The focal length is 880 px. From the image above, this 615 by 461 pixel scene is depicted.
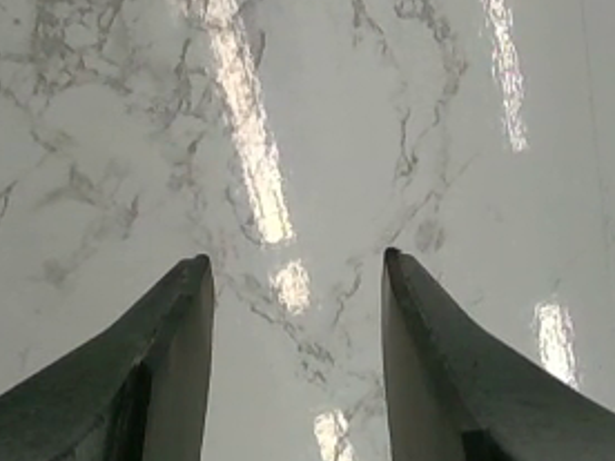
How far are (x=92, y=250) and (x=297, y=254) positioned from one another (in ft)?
0.231

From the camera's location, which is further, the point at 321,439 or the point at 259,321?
the point at 321,439

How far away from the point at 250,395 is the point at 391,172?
9.4 cm

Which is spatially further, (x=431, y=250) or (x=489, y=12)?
(x=431, y=250)

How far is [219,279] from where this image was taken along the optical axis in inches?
11.63

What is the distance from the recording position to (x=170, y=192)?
0.278m

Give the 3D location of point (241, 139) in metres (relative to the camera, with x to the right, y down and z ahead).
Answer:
(-0.021, -0.030, 0.281)

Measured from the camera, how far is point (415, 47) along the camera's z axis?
29.5cm

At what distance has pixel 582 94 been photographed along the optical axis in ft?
1.086

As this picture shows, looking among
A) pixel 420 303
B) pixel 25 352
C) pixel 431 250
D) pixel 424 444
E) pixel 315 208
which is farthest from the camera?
pixel 431 250

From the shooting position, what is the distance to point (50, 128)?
0.256 m

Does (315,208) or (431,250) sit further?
(431,250)

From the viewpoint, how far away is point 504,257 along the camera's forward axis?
342 mm

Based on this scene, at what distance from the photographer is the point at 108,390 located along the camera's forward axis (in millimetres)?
90

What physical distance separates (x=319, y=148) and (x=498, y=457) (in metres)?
0.228

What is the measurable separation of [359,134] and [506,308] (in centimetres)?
10.3

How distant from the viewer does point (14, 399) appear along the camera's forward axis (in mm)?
88

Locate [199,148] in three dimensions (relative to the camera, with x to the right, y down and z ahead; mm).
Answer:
(-34, -26, 277)

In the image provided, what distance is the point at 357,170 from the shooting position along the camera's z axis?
0.303 m

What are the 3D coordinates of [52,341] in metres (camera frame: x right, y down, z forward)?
(-0.081, 0.035, 0.279)

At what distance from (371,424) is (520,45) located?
0.154 m

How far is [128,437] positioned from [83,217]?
0.195 meters

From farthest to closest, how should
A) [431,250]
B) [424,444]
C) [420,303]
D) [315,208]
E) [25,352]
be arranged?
[431,250], [315,208], [25,352], [420,303], [424,444]
